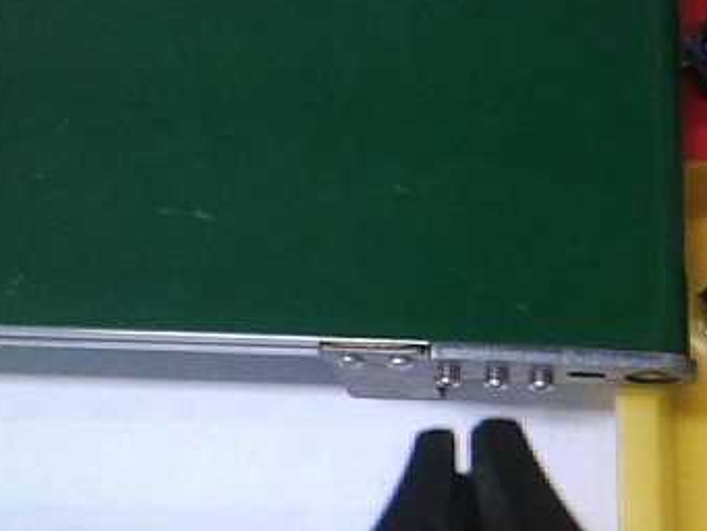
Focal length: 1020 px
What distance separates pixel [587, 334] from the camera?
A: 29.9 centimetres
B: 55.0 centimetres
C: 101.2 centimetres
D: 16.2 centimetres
A

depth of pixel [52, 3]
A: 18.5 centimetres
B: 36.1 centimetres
B

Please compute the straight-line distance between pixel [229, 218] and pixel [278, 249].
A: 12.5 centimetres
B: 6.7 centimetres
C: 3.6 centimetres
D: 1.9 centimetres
D

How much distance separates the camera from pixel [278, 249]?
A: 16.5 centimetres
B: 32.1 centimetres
B

